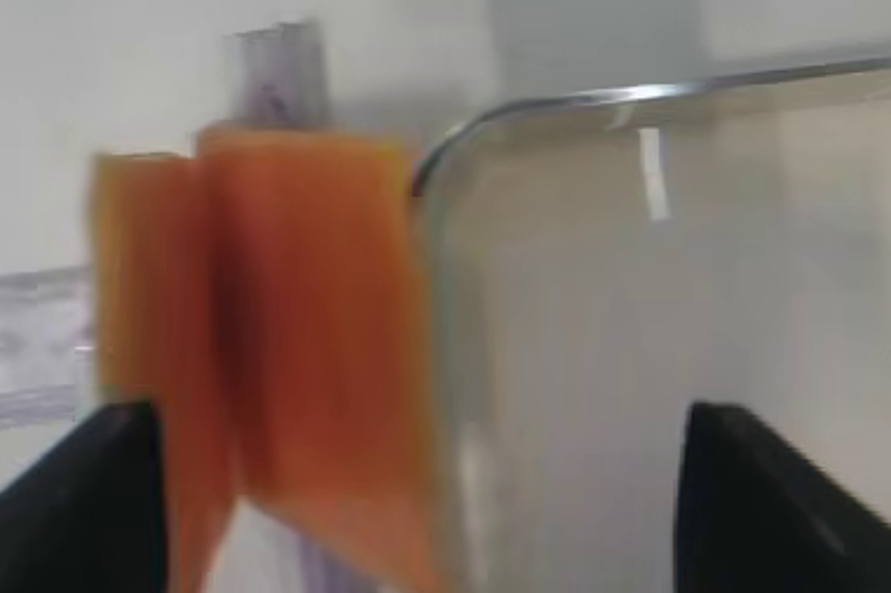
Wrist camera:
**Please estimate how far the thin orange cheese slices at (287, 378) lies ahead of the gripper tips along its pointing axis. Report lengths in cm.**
8.9cm.

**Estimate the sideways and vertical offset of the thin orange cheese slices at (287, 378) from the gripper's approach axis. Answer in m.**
Left: 0.025m and down: 0.045m.

